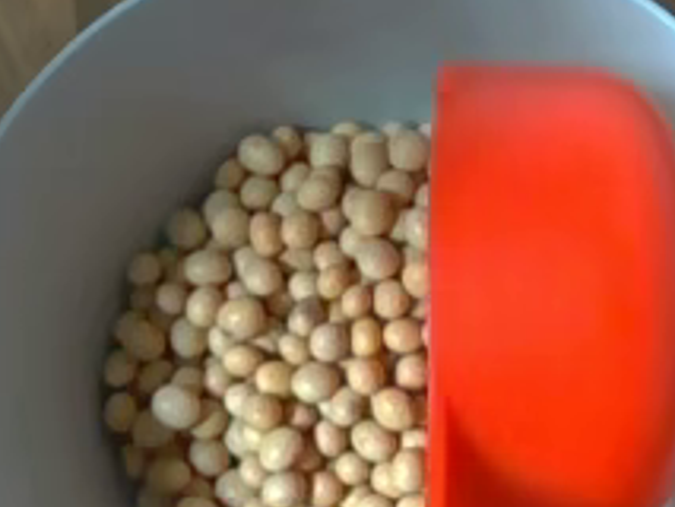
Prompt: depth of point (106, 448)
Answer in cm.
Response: 16.8cm.

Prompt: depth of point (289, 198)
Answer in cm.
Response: 17.7cm.

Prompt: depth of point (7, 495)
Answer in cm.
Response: 14.3cm.

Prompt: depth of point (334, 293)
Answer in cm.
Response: 16.8cm.

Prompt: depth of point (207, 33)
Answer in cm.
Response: 16.3cm.

